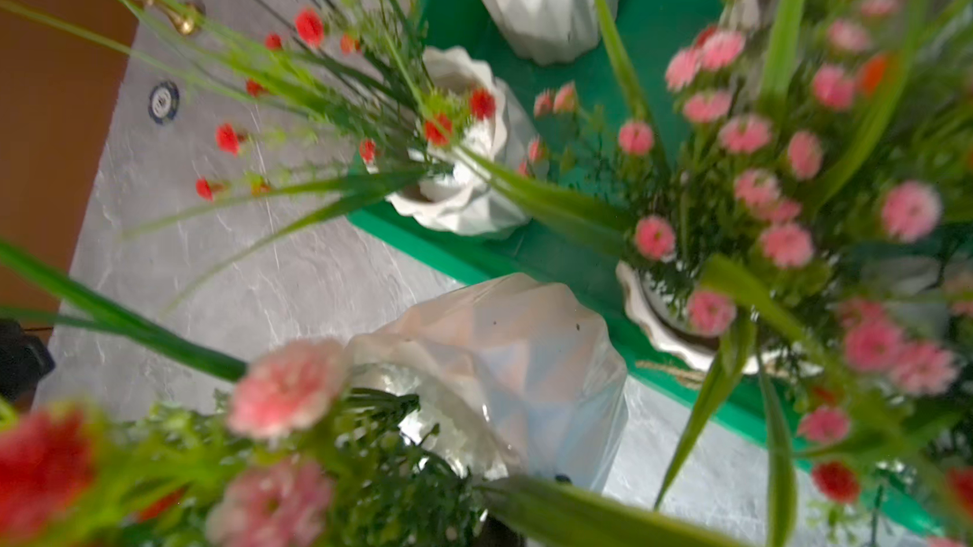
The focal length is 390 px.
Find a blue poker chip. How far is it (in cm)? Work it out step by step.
Position in the image: (163, 95)
Edge pixels: (162, 124), (166, 81)
Size in pixels = √((166 − 162)² + (124 − 81)²) = 43 px
True size ≈ 4.0 cm
Distance from the camera = focal length × true size / size in pixels = 390 × 4.0 / 43 = 36.3 cm
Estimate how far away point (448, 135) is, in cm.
13.5
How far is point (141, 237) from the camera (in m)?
0.39
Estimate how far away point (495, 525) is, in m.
0.08
